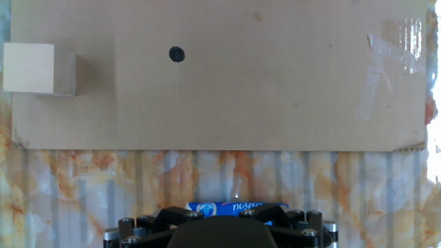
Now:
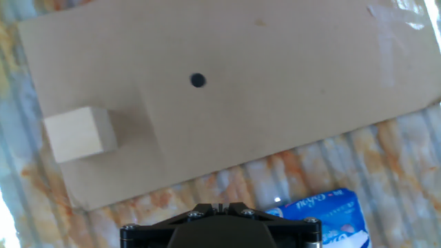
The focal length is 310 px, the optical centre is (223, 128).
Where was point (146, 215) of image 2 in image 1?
[82, 171]
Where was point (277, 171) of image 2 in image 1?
[226, 168]
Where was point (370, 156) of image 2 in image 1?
[321, 181]
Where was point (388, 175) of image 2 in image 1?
[333, 205]
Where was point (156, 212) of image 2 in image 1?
[94, 171]
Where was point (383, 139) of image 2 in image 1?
[339, 169]
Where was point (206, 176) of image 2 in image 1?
[155, 152]
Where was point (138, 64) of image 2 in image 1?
[121, 18]
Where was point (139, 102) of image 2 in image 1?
[110, 57]
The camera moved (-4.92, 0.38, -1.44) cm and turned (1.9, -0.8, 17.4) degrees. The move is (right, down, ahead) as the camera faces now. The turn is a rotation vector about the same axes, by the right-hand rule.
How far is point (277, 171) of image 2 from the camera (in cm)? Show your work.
Match in image 1: (226, 168)
Lens distortion: small
Corrected for the turn = (226, 168) rotated by (-1.9, 0.8, -17.4) degrees = (244, 175)
Disparity in x = 244 - 277 = -33 px
Pixels from centre = 244 - 223 = 21 px
Depth = (focal length × move right - pixels from centre × move ahead) / disparity = (310 × (-4.92) - 21 × (-1.44)) / (-33) = (-1525.2 - (-30.24)) / (-33) = -1494.96 / (-33) = 45.3 cm
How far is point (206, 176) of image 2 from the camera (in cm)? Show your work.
Match in image 1: (155, 152)
Lens distortion: small
Corrected for the turn = (155, 152) rotated by (-1.9, 0.8, -17.4) degrees = (171, 181)
Disparity in x = 171 - 206 = -35 px
Pixels from centre = 171 - 223 = -52 px
Depth = (focal length × move right - pixels from centre × move ahead) / disparity = (310 × (-4.92) - (-52) × (-1.44)) / (-35) = (-1525.2 - 74.88) / (-35) = -1600.08 / (-35) = 45.7 cm
